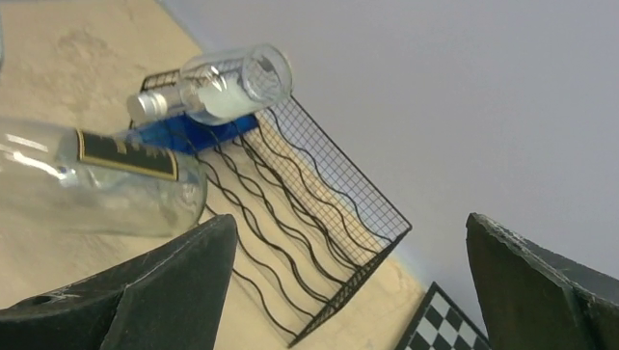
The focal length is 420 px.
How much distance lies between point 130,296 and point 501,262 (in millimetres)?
88

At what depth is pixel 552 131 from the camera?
0.569 metres

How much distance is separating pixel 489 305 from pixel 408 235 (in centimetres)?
68.1

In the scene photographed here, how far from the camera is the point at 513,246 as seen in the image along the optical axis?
0.103m

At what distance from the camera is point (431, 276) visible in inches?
30.61

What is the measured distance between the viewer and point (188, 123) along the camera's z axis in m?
0.622

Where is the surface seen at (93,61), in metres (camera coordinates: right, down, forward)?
(-0.345, -0.183, 0.705)

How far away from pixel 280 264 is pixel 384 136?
281mm

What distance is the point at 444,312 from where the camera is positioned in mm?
734

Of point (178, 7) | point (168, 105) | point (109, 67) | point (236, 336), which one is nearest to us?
point (168, 105)

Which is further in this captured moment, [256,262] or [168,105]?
[256,262]

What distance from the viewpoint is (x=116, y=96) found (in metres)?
0.686

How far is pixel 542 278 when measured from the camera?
8.3 cm

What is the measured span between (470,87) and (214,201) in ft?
1.404

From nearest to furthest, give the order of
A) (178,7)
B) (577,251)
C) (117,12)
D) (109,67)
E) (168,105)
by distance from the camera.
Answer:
(168,105)
(577,251)
(109,67)
(117,12)
(178,7)

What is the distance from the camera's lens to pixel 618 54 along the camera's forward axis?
48.7cm

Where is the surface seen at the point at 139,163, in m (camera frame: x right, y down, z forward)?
(-0.141, -0.010, 0.365)

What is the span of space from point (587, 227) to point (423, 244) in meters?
0.275

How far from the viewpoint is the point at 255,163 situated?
0.743m

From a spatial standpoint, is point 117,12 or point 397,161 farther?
point 117,12

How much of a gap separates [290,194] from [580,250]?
18.83 inches

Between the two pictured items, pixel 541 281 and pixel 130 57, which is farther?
pixel 130 57

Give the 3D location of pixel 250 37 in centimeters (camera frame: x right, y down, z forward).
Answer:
(-11.1, -26.4, 81.3)
